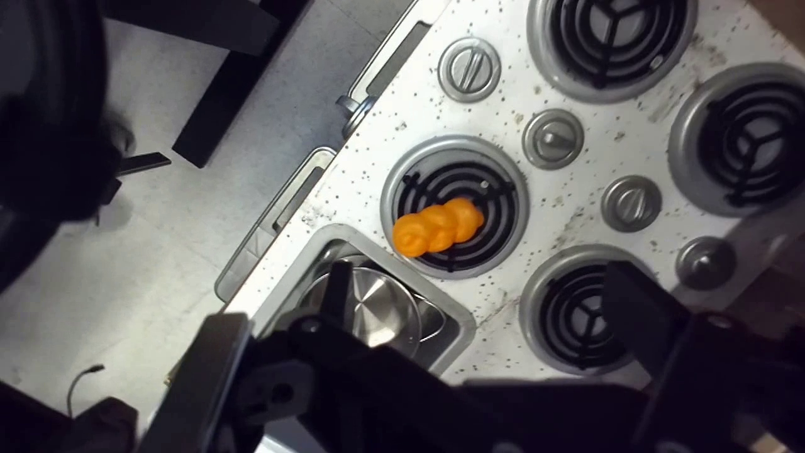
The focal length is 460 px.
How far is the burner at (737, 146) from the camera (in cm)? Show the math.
Real span ≈ 12.9 cm
Edge pixels: (737, 67), (737, 216)
Apparent span = 216 - 67 = 149 px
Depth = focal length · real span / apparent span = 460 · 12.9 / 149 = 39.8 cm
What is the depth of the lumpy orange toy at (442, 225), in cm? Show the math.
Real span ≈ 8.0 cm
Edge pixels: (394, 243), (480, 212)
Apparent span = √((480 - 394)² + (243 - 212)²) = 91 px
Depth = focal length · real span / apparent span = 460 · 8.0 / 91 = 40.4 cm
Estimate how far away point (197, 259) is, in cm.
107.2
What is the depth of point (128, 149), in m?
0.990
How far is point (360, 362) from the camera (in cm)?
9.1
